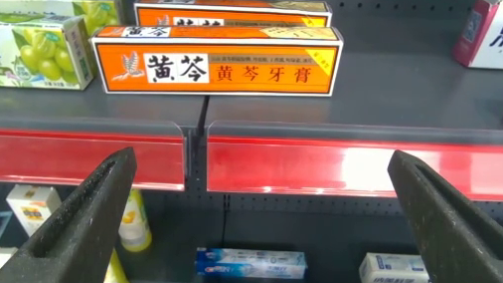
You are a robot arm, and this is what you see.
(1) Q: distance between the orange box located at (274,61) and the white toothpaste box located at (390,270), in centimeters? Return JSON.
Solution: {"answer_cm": 48.2}
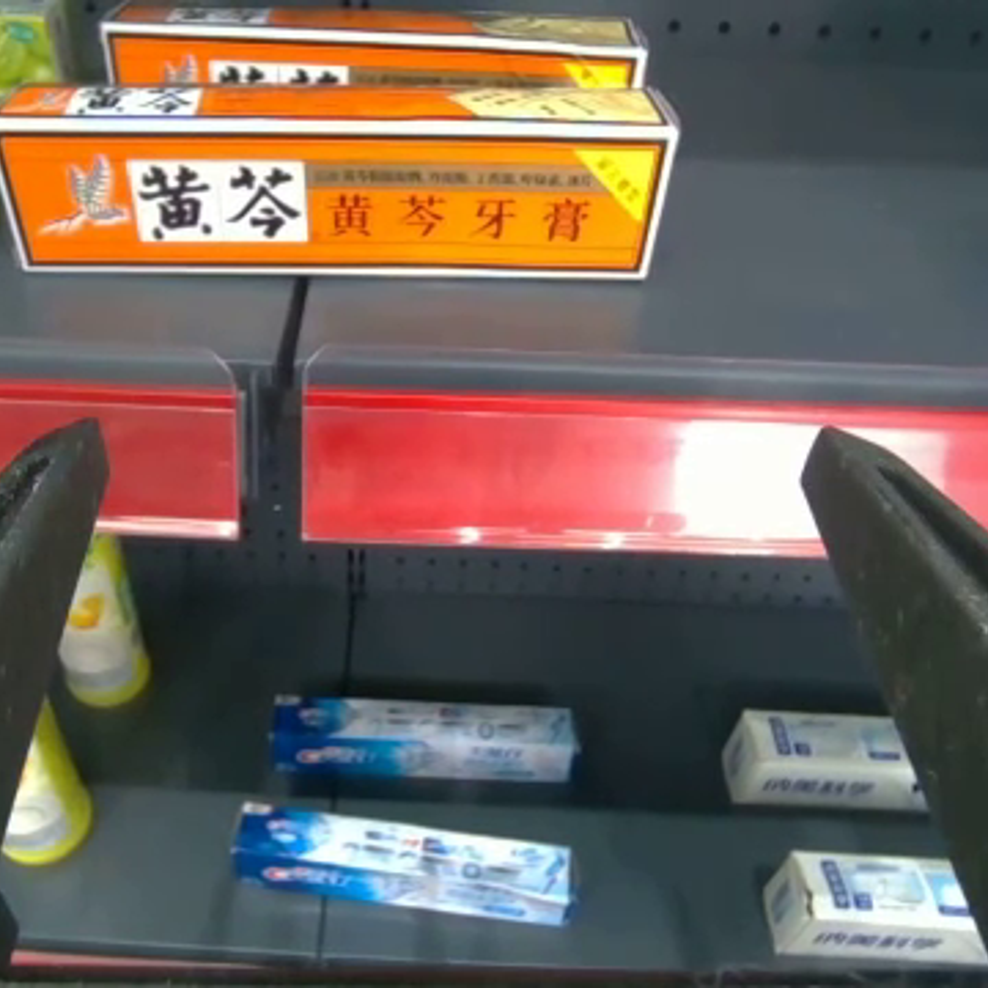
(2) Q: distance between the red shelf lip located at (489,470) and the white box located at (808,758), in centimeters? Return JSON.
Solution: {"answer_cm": 45.3}
